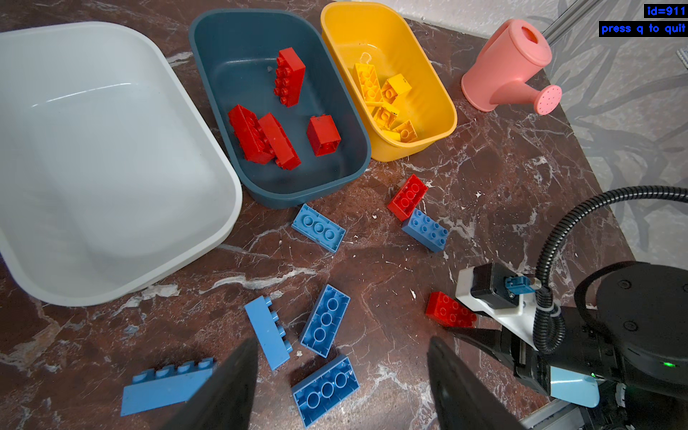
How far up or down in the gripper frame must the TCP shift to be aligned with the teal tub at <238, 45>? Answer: Just 13.4 centimeters up.
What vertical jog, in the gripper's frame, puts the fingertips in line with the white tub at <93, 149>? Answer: 3.0 centimeters up.
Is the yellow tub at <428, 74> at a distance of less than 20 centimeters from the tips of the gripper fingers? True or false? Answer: False
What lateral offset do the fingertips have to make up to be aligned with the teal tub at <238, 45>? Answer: About 13.9 centimeters left, I think.
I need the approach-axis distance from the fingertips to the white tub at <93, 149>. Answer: Approx. 20.3 centimeters.
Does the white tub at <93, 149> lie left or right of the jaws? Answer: The white tub at <93, 149>? left.
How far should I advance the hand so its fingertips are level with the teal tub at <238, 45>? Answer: 33.6 centimeters along the approach axis.
